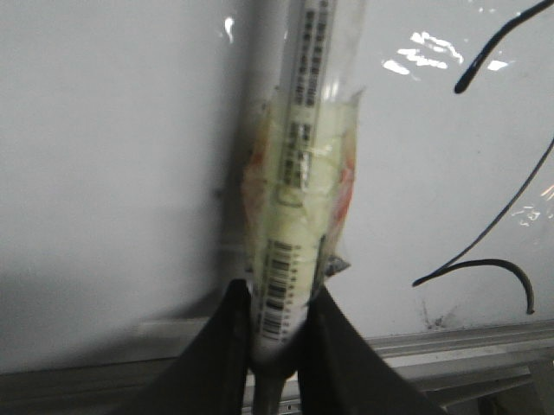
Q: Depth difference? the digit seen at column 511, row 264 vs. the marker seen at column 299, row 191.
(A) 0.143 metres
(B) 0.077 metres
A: B
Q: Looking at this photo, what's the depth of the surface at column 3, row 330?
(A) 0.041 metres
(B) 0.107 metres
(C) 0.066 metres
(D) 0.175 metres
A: B
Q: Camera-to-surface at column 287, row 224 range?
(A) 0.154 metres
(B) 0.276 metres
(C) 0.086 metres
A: C
